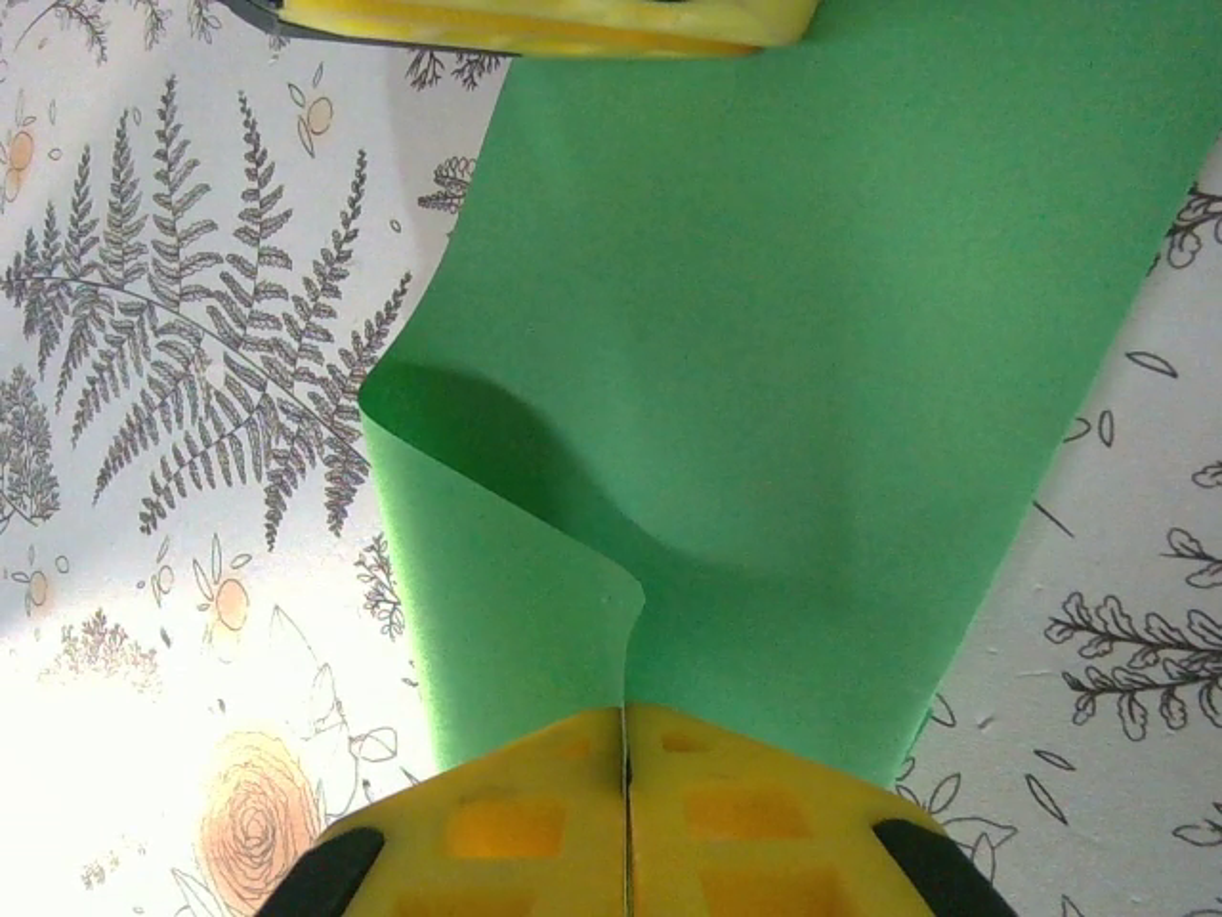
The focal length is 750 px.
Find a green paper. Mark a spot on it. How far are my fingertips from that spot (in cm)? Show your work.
Where the fingertips would meet: at (626, 742), depth ≈ 9.3 cm
Green paper: at (766, 323), depth ≈ 9.8 cm
Ahead = object depth - fingertip depth = 9.8 - 9.3 = 0.5 cm
Right of the fingertips ≈ 1.9 cm
Down from the fingertips ≈ -5.3 cm
Distance = sqrt(ahead^2 + right^2 + down^2) = sqrt(0.5^2 + 1.9^2 + (-5.3)^2) = 5.7 cm
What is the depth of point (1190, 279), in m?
0.078
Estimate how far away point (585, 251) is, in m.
0.112
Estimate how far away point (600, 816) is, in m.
0.064
